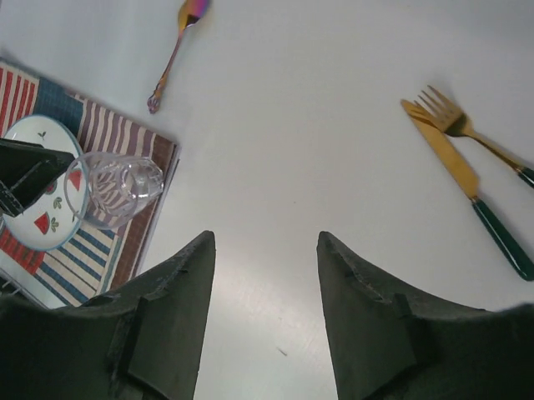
The gold-bladed knife seen at x=455, y=162 is the target; the vertical direction the rainbow spoon seen at x=192, y=17 needs to travel in the image is down.
In the photo, the rainbow spoon seen at x=192, y=17 appears, relative to the gold-bladed knife seen at x=455, y=162, more to the left.
The position of the green-handled gold fork seen at x=449, y=118, relative to the gold-bladed knife seen at x=455, y=162 in the camera's left/right, up/down and forward/back directions, is 0.2 inches to the left, 1.6 inches up and 0.0 inches forward.
